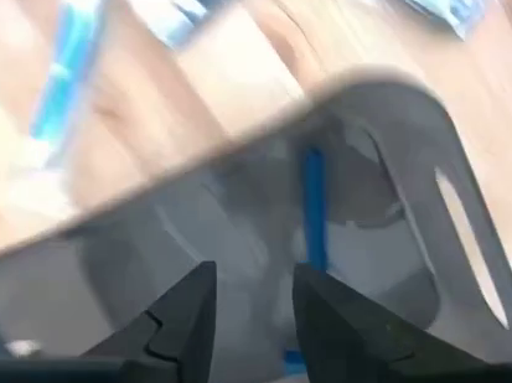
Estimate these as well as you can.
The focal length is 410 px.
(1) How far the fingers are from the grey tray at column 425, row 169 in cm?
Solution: 12.1 cm.
